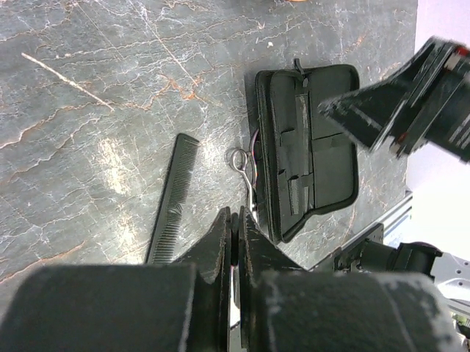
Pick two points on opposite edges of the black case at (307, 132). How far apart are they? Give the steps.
True size ≈ 21.4 cm
Edges: (307, 69), (307, 219)
Size in pixels = 219 − 69 = 150 px
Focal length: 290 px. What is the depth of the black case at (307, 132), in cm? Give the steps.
Depth = focal length × true size / size in pixels = 290 × 21.4 / 150 = 41.4 cm
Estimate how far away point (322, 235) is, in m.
0.501
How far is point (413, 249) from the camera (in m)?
0.515
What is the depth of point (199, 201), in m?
0.315
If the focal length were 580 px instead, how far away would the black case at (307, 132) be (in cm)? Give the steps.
Depth = focal length × true size / size in pixels = 580 × 21.4 / 150 = 82.7 cm
